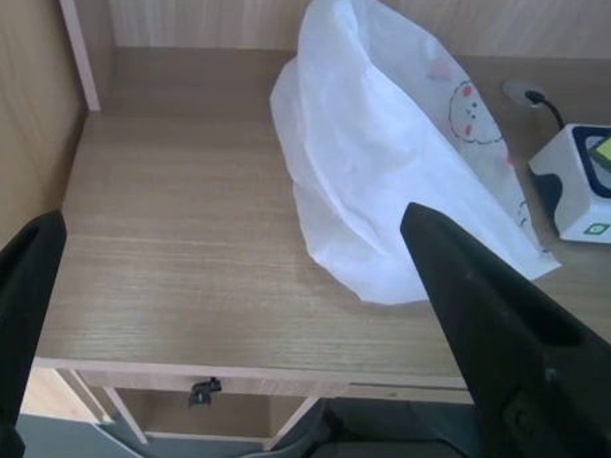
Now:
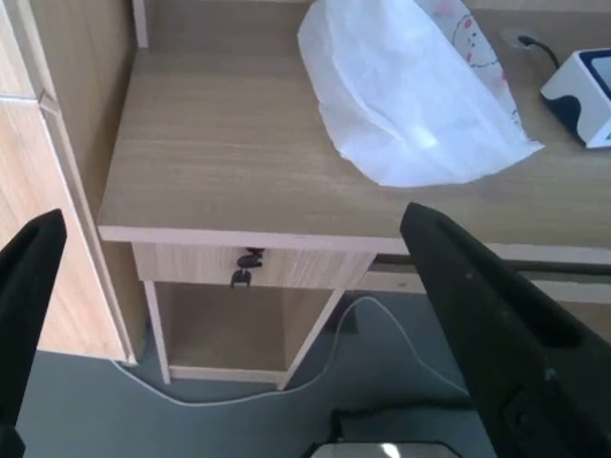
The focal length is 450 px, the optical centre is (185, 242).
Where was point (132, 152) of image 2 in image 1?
[71, 252]
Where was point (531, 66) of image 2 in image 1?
[537, 131]
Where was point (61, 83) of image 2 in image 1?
out of view
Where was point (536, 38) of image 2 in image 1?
[545, 94]
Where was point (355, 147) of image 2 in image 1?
[332, 255]
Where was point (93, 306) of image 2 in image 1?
[52, 385]
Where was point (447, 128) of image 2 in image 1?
hidden
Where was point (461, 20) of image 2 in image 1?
[459, 86]
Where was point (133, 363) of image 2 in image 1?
[108, 421]
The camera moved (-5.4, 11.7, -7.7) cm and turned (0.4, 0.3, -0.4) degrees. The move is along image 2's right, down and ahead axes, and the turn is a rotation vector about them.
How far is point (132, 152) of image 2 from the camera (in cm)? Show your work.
Match in image 1: (71, 252)
Lens distortion: small
With the camera's turn undone = (71, 252) rotated by (-0.4, -0.3, 0.4) degrees = (68, 254)
Disparity in y = 254 - 152 = 102 px
Pixels from centre = 254 - 242 = 12 px
Depth = (focal length * move down - pixels from centre * move ahead) / disparity = (450 * 11.7 - 12 * (-7.7)) / 102 = (5265 - (-92.4)) / 102 = 5357.4 / 102 = 52.5 cm
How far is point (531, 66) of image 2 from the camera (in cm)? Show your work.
Match in image 1: (537, 131)
Lens distortion: too large to triangulate
Depth: about 62.0 cm
